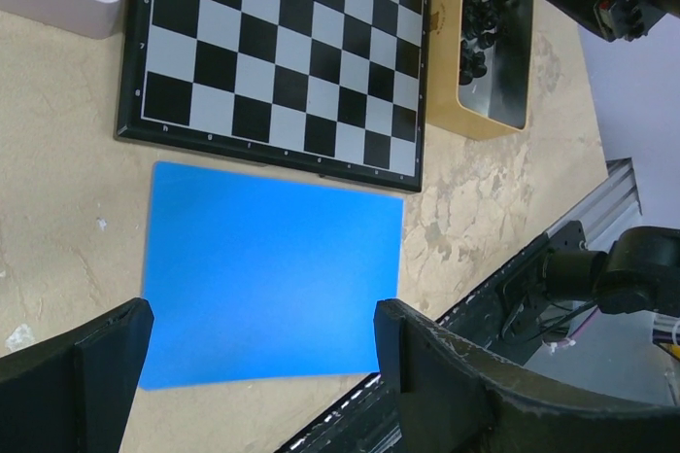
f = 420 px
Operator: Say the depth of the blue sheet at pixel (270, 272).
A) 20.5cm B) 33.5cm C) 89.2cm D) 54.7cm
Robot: B) 33.5cm
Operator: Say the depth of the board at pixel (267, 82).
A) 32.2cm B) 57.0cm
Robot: A) 32.2cm
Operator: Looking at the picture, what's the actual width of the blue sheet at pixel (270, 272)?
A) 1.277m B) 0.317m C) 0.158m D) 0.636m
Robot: C) 0.158m
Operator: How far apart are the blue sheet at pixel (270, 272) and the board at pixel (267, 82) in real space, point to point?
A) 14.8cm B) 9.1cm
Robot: A) 14.8cm
